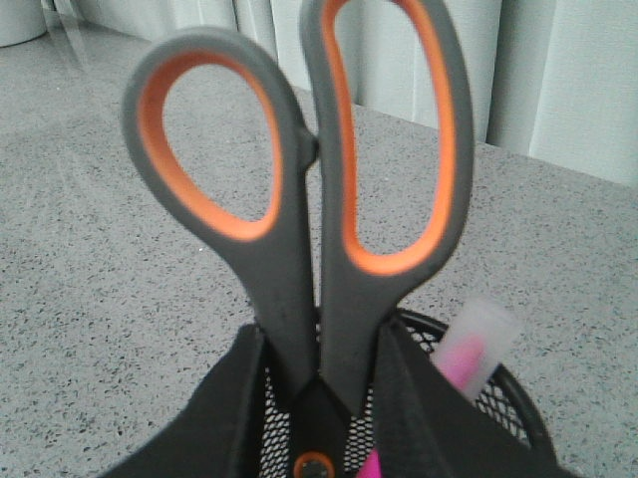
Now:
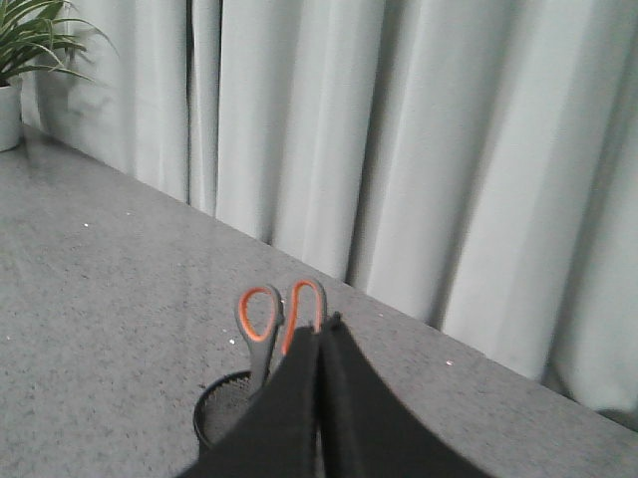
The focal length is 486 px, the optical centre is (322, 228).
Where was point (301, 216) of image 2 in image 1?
[406, 45]
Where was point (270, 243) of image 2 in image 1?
[361, 102]
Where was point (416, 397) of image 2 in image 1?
out of view
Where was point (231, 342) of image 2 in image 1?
hidden
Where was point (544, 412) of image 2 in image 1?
out of view
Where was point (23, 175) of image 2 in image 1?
[44, 61]
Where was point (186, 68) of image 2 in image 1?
out of view
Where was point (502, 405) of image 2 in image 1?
out of view
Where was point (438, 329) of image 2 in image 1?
out of view
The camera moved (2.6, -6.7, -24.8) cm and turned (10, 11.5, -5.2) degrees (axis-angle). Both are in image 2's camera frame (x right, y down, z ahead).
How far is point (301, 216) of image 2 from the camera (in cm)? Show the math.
Match in image 1: (406, 45)
Lens distortion: small
With the camera's turn undone = (406, 45) rotated by (-10, -11.5, 5.2) degrees = (317, 142)
Disparity in y = 142 - 216 = -74 px
Pixels from centre = 142 - 228 = -86 px
Depth = (focal length * move down - pixels from centre * move ahead) / disparity = (486 * (-6.7) - (-86) * (-24.8)) / (-74) = (-3256.2 - 2132.8) / (-74) = -5389 / (-74) = 72.8 cm
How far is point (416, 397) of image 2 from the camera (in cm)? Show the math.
Match in image 1: out of view, so can't triangulate
Depth by eye ≈ 52.5 cm
